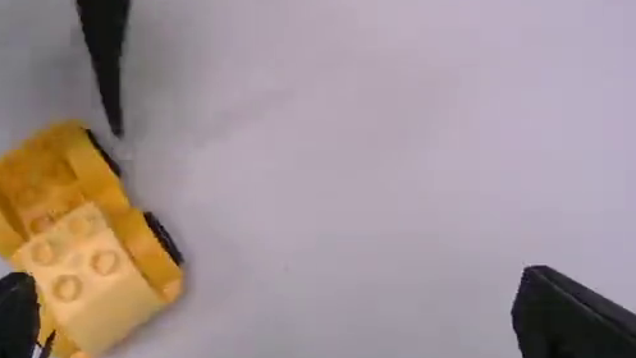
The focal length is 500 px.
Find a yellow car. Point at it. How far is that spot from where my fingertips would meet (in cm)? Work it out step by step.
Where the fingertips would meet: pixel (280, 298), depth ≈ 9.5 cm
Yellow car: pixel (49, 205), depth ≈ 21.1 cm
Ahead = object depth - fingertip depth = 21.1 - 9.5 = 11.6 cm
Right of the fingertips ≈ -9.7 cm
Down from the fingertips ≈ 0.4 cm
Straight-line distance = √(ahead² + right² + down²) = √(11.6² + (-9.7)² + 0.4²) = 15.1 cm
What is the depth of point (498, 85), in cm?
26.4
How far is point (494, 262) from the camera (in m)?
0.23
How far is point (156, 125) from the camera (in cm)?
25.0
